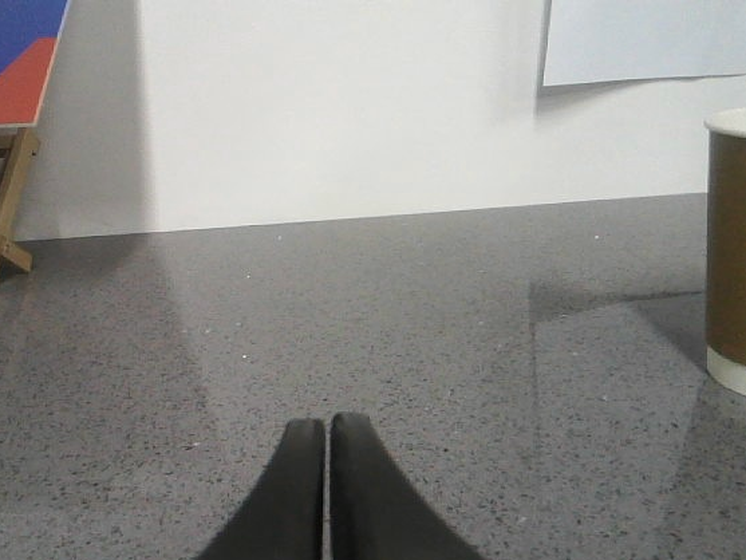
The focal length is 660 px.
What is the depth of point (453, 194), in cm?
67.3
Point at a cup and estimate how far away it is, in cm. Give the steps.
Location: (735, 255)
Opposite edges: (735, 110), (735, 391)
Apparent size = 391 - 110 = 281 px
Physical size ≈ 13.7 cm
Depth = focal length * physical size / apparent size = 660 * 13.7 / 281 = 32.2 cm
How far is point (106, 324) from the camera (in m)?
0.449
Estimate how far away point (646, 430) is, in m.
0.296
